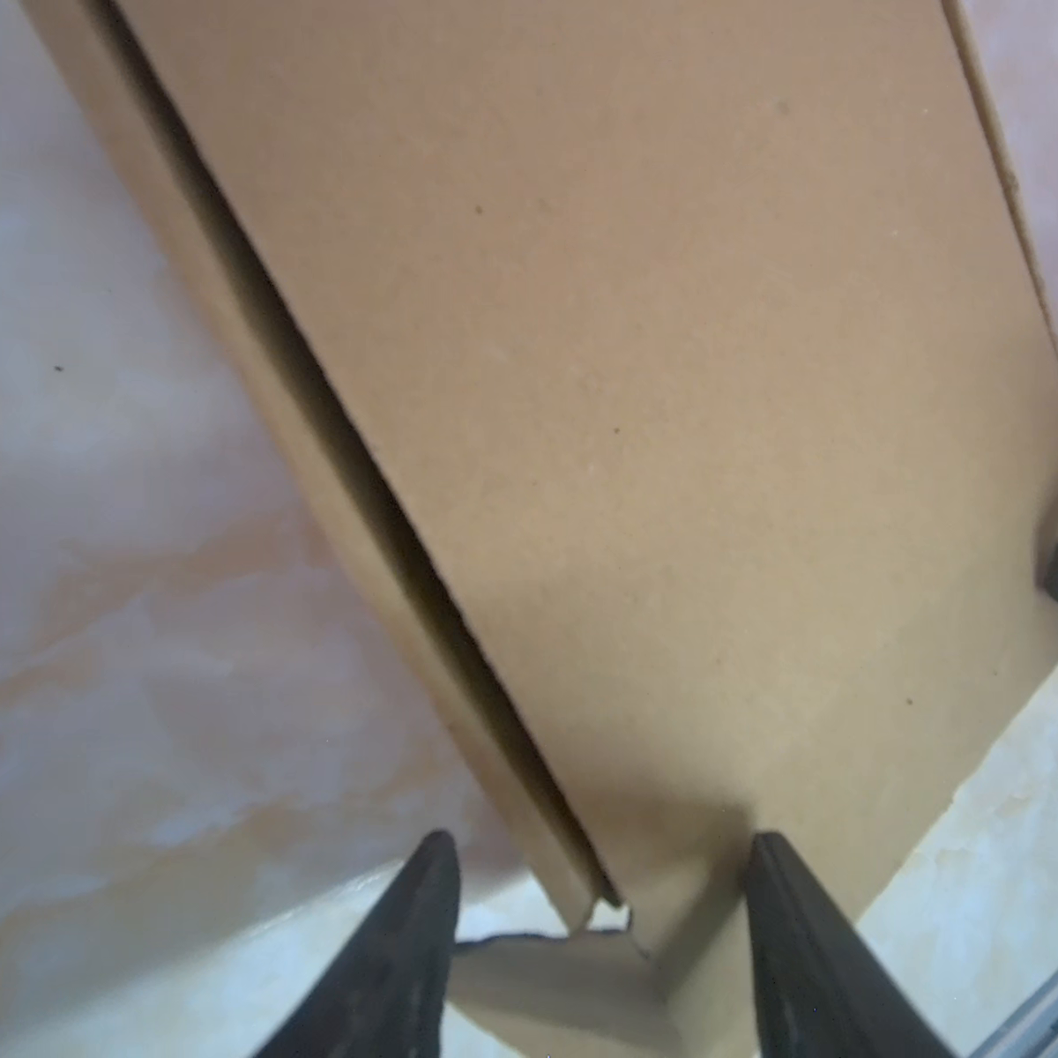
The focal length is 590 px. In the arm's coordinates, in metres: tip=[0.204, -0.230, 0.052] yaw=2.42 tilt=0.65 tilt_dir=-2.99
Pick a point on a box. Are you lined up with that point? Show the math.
Box: at (601, 270)
Going straight down, the gripper lands at: (595, 871)
Offset right in the image ≈ -0.002 m
Offset up in the image ≈ 0.086 m
Image right, in the arm's axes = (cos(yaw), sin(yaw)) = (cos(2.42), sin(2.42)) = (-0.751, 0.661)
Image up, in the arm's axes = (-sin(yaw), cos(yaw)) = (-0.661, -0.751)
Move = offset right × image right + offset up × image up = -0.002 × (-0.751, 0.661) + 0.086 × (-0.661, -0.751) = (-0.055, -0.066) m
Goal = tip + move = (0.204, -0.230) + (-0.055, -0.066) = (0.149, -0.296) m
Distance to move = √((-0.055)² + (-0.066)²) = 0.086 m
Lined up (within 0.02 m)? 0.086 ≥ 0.02, so no
